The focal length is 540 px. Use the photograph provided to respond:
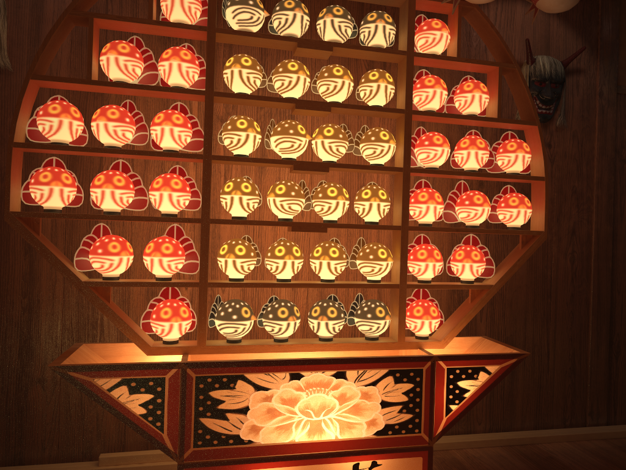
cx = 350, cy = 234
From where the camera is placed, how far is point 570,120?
2942 mm

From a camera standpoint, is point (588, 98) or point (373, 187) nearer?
point (373, 187)

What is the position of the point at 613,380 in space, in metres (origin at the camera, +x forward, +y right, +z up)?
(3.02, 1.47, -0.82)

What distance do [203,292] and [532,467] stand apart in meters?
1.72

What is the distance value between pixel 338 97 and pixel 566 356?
1938 mm

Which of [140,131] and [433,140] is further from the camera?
[433,140]

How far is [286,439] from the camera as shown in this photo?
1.81 metres

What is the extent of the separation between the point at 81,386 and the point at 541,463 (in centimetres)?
203

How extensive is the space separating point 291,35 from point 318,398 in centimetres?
129

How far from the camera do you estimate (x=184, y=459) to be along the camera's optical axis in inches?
68.1

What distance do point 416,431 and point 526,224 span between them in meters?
1.40

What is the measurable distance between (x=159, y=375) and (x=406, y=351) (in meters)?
0.95

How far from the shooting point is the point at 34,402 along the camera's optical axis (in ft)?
7.54

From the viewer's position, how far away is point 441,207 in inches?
82.1

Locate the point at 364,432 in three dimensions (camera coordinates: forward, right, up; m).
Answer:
(1.88, 0.05, -0.69)

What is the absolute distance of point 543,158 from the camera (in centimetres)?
219

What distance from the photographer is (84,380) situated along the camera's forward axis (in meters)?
1.66

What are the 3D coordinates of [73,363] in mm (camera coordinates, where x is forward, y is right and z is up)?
(1738, -893, -412)

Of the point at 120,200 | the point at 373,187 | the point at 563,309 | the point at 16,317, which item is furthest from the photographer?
the point at 563,309

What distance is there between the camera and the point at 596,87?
9.78 ft

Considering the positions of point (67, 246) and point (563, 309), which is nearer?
point (67, 246)

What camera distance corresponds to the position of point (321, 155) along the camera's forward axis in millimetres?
2002

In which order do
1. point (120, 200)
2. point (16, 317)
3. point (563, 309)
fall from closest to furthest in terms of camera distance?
point (120, 200)
point (16, 317)
point (563, 309)
